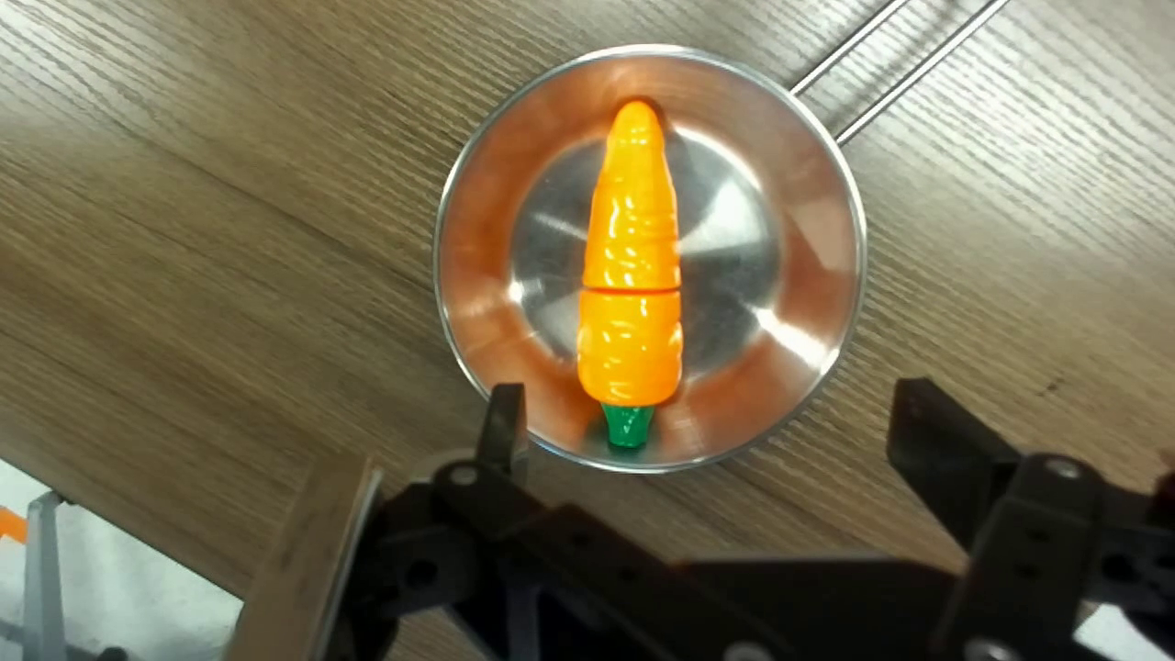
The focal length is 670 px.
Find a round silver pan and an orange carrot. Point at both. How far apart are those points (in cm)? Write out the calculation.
Round silver pan: at (822, 219), depth ≈ 21.3 cm
Orange carrot: at (632, 247), depth ≈ 19.9 cm
Difference across the image ≈ 6.2 cm
Depth difference = 21.3 - 19.9 = 1.4 cm
Distance = √(difference across the image² + depth difference²) = √(6.2² + 1.4²) = 6.4 cm
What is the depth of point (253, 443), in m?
0.260
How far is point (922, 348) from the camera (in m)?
0.237
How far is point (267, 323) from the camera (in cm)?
25.1
